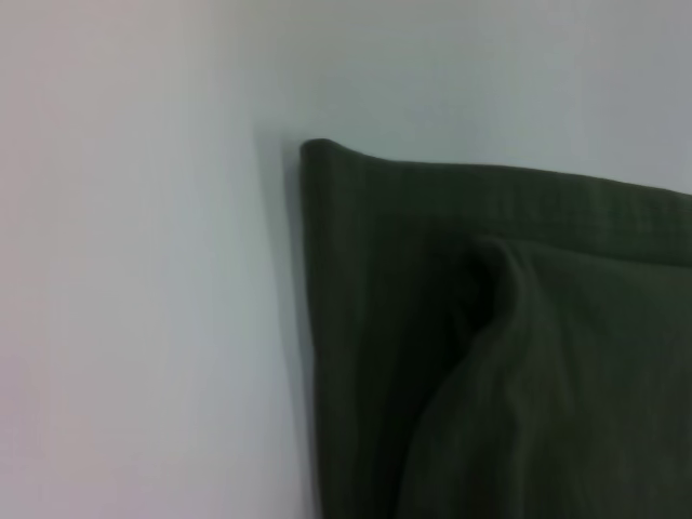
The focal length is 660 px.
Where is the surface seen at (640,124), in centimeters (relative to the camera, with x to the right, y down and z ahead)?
(14.2, -6.5, 31.2)

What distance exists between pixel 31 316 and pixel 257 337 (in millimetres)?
58

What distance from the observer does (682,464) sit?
253mm

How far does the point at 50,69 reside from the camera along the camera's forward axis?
173 millimetres

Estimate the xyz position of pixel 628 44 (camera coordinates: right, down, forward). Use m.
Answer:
(0.140, -0.105, 0.320)

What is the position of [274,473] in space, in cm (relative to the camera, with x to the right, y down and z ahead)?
(-1.7, 5.7, 18.1)

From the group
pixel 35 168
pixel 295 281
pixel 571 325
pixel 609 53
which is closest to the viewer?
pixel 35 168

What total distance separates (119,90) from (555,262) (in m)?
0.16

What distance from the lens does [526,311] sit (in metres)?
0.21

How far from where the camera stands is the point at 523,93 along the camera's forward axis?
271 millimetres

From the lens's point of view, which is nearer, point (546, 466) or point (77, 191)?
point (77, 191)

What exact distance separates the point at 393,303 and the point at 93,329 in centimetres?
9.3

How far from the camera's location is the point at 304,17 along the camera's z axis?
220 mm

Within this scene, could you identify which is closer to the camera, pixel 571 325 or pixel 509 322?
pixel 509 322

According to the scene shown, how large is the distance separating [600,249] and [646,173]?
5.7 centimetres

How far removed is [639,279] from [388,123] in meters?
0.12

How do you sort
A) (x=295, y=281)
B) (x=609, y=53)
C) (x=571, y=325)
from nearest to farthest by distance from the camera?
1. (x=295, y=281)
2. (x=571, y=325)
3. (x=609, y=53)

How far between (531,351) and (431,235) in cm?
5.1

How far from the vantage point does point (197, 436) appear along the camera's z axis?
0.564ft

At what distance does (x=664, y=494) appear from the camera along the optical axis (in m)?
0.24

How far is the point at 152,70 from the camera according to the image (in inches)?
7.39

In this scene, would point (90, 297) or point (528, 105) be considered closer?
point (90, 297)

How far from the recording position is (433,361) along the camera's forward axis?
213 mm
